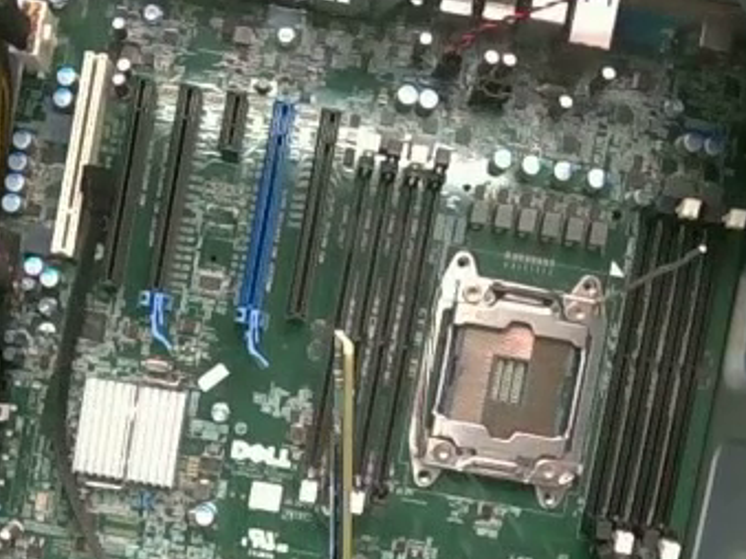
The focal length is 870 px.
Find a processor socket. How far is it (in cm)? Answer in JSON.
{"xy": [507, 377], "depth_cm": 38.2}
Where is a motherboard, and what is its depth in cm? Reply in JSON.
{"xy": [513, 203], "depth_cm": 38.1}
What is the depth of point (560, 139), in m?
0.38
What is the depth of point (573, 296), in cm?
37.8
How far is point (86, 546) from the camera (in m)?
0.39
